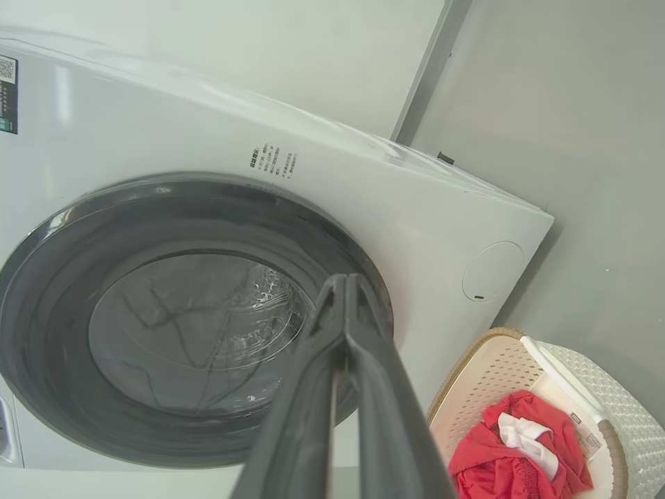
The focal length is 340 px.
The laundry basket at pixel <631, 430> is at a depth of 11 inches.
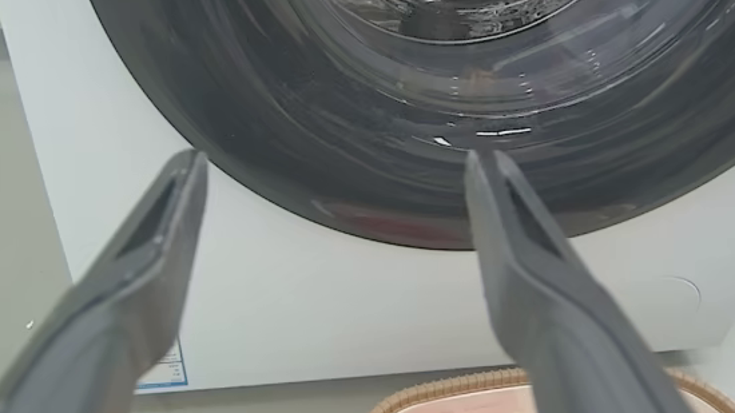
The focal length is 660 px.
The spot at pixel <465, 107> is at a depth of 17 inches.
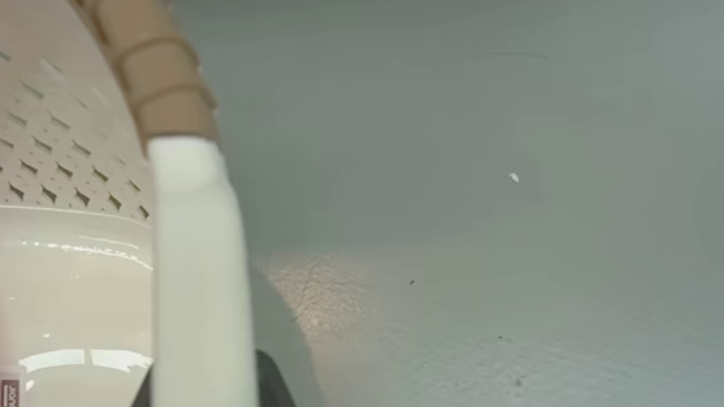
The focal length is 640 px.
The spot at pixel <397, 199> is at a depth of 9 inches.
